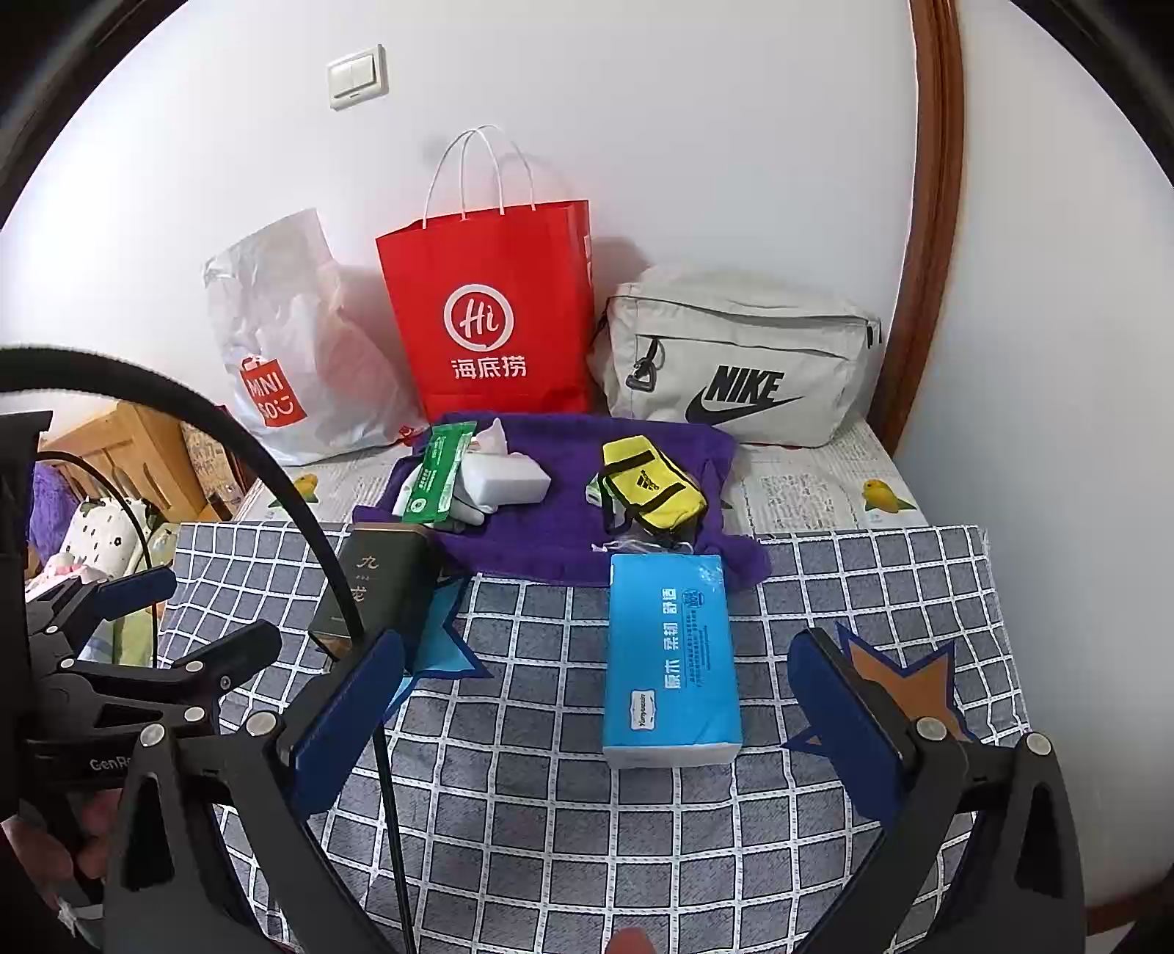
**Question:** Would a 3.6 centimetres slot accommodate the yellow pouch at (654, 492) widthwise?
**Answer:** no

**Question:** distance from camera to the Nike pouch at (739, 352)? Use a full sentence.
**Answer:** Measured from the camera, the Nike pouch at (739, 352) is 47.7 centimetres away.

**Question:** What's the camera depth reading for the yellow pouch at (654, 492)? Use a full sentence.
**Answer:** In this image, the depth of the yellow pouch at (654, 492) is roughly 42.2 centimetres.

